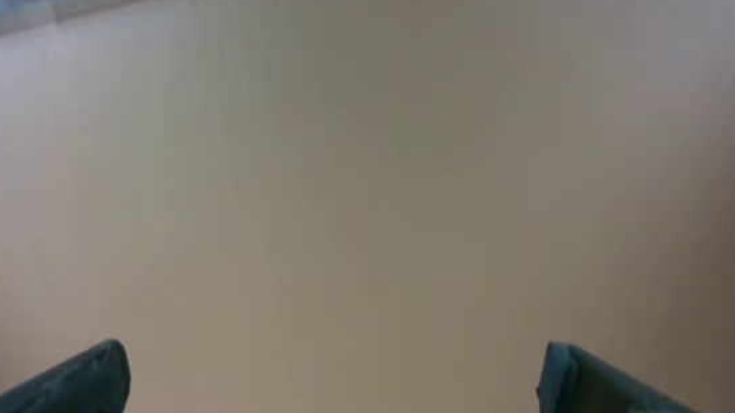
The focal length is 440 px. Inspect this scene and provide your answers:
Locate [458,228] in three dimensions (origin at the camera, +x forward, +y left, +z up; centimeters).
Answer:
(57.6, -11.7, -2.9)

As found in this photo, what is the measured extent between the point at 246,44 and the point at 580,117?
42.7 centimetres

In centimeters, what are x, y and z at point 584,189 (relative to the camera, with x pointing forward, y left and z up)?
(54.2, -26.2, 2.0)

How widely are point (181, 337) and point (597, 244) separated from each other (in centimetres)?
62.3

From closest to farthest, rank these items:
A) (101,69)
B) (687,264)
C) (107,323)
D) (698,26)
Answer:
1. (698,26)
2. (687,264)
3. (101,69)
4. (107,323)

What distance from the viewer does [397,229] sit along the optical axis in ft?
1.933

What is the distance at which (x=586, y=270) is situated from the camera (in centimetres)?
56.3

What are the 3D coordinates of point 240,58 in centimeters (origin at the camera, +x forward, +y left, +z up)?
(57.2, 17.0, 19.9)

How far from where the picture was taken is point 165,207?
0.640 m

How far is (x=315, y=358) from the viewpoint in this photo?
2.142 ft

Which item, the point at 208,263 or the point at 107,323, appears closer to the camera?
the point at 208,263

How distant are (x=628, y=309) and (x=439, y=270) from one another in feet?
0.781

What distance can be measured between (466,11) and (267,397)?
2.046ft

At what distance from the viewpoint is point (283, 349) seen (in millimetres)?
659

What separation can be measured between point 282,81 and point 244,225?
212mm

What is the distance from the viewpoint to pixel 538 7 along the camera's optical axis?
502mm

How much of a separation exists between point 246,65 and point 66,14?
0.958ft

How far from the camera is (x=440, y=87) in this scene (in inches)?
21.25

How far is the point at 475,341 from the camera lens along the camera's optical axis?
1.988ft

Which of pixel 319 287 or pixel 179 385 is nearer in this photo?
pixel 319 287

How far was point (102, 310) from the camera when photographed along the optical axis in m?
0.702

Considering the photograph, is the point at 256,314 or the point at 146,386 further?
the point at 146,386

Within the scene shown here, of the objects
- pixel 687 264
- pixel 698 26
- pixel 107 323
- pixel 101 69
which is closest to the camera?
pixel 698 26
